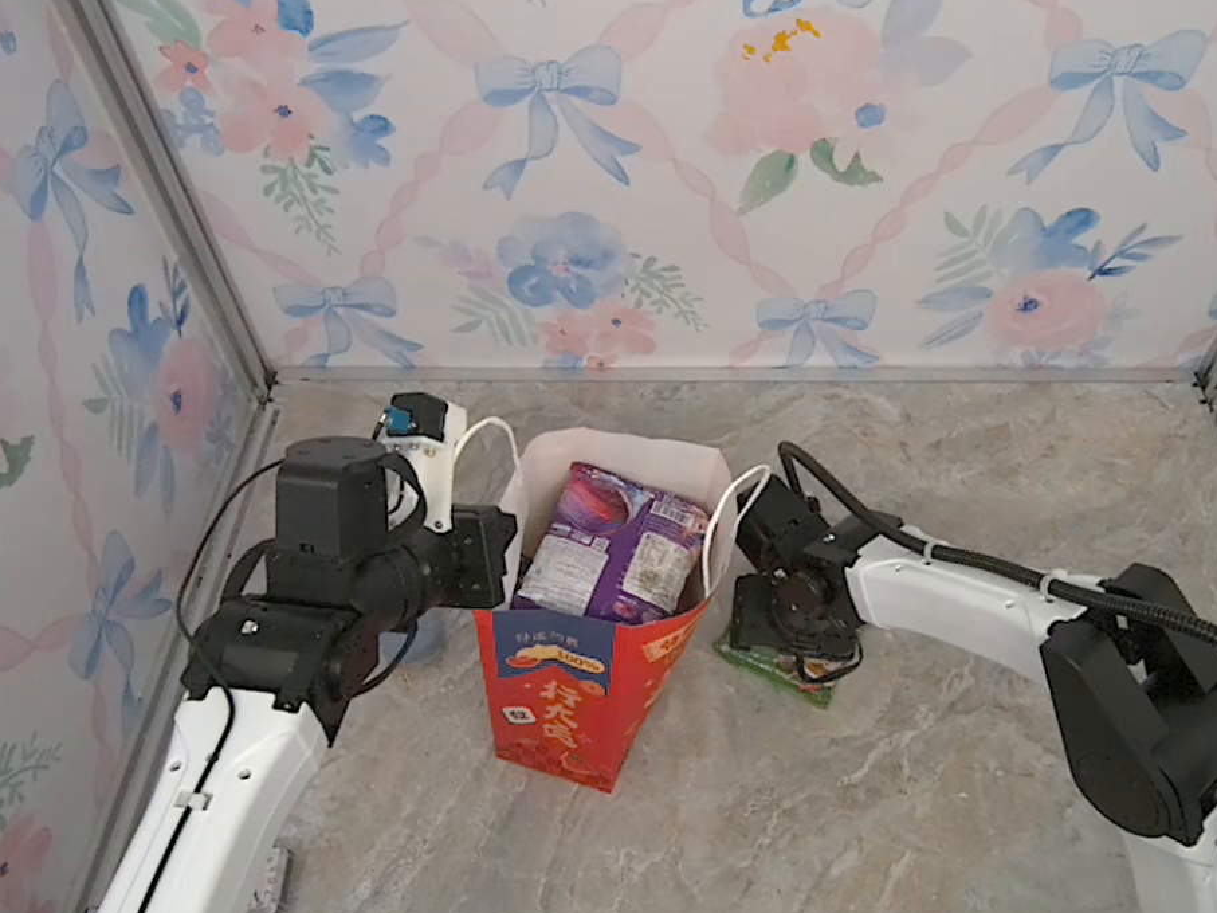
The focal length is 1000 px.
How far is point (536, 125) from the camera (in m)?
1.022
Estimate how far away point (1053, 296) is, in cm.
118.1
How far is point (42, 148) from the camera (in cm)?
85.9
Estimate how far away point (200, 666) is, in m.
0.510
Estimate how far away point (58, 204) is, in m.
0.884
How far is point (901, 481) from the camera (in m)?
1.132
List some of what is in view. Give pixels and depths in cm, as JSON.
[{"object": "small square clock", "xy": [269, 893], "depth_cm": 82.0}]
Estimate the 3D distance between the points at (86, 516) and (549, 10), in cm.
63.1
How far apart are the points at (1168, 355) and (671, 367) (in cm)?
62.6
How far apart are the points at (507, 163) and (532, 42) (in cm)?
13.3
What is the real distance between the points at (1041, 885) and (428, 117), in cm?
91.6
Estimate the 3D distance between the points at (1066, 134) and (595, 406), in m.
0.592
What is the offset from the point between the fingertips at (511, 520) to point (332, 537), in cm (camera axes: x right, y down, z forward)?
-6.4, 0.1, -21.6
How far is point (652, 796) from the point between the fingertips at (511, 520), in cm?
30.4
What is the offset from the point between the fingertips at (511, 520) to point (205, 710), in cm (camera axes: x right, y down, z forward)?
-10.4, 8.2, -27.8
